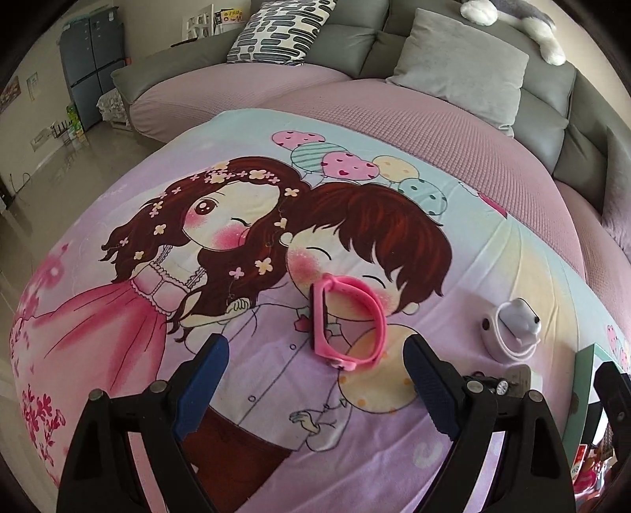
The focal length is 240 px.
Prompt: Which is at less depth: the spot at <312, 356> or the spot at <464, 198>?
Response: The spot at <312, 356>.

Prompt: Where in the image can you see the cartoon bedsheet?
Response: <118, 308>

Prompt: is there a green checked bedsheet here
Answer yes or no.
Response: No.

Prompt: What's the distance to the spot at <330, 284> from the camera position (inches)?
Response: Approximately 6.4 inches.

